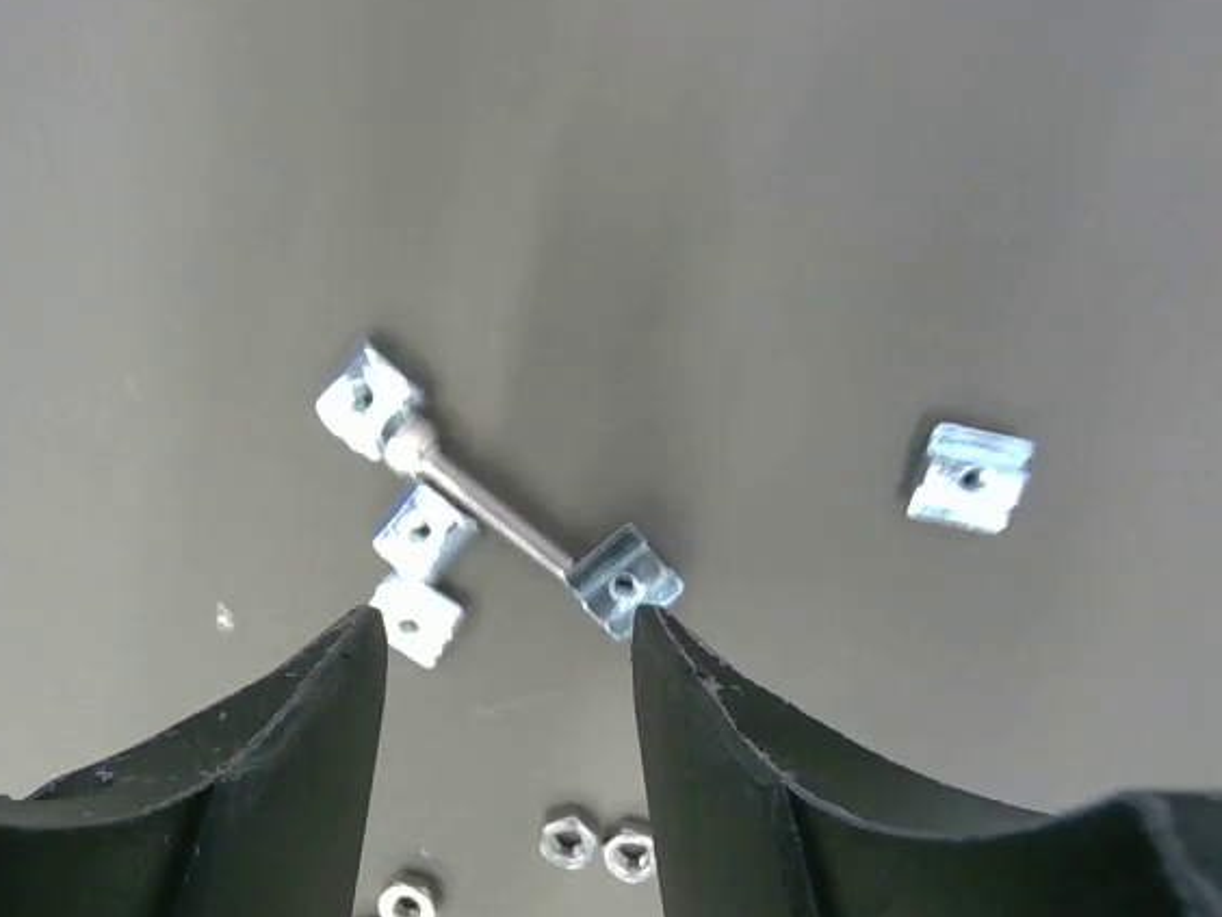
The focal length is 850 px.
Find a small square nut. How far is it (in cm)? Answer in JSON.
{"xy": [425, 536], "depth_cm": 19.5}
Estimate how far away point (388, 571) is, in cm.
20.0
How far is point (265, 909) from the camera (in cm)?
7.8
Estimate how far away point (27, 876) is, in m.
0.044
